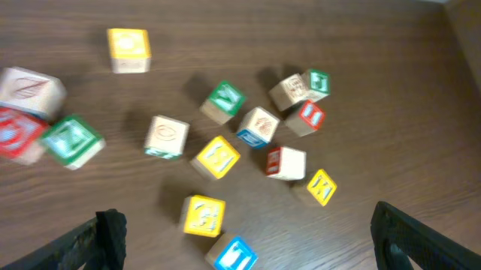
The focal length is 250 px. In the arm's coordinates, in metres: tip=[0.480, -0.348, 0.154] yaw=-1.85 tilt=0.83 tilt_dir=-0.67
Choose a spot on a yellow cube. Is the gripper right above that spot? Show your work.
Yellow cube: at (131, 55)
Going straight down, the gripper lands at: (175, 213)
Offset right in the image ≈ -0.058 m
Offset up in the image ≈ 0.140 m
Image right, in the arm's axes = (cos(yaw), sin(yaw)) = (cos(-1.85), sin(-1.85)) = (-0.276, -0.961)
Image up, in the arm's axes = (-sin(yaw), cos(yaw)) = (0.961, -0.276)
Move = offset right × image right + offset up × image up = -0.058 × (-0.276, -0.961) + 0.140 × (0.961, -0.276) = (0.151, 0.017) m
Goal = tip + move = (0.480, -0.348) + (0.151, 0.017) = (0.631, -0.331) m
Distance to move = √(0.151² + 0.017²) = 0.152 m
Lined up (within 0.02 m)? 0.152 ≥ 0.02, so no
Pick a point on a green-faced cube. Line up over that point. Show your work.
Green-faced cube: at (72, 141)
Going straight down, the gripper lands at: (175, 213)
Offset right in the image ≈ -0.088 m
Offset up in the image ≈ 0.054 m
Image right, in the arm's axes = (cos(yaw), sin(yaw)) = (cos(-1.85), sin(-1.85)) = (-0.276, -0.961)
Image up, in the arm's axes = (-sin(yaw), cos(yaw)) = (0.961, -0.276)
Move = offset right × image right + offset up × image up = -0.088 × (-0.276, -0.961) + 0.054 × (0.961, -0.276) = (0.076, 0.070) m
Goal = tip + move = (0.480, -0.348) + (0.076, 0.070) = (0.556, -0.278) m
Distance to move = √(0.076² + 0.070²) = 0.103 m
Lined up already (within 0.02 m)? 0.103 ≥ 0.02, so no
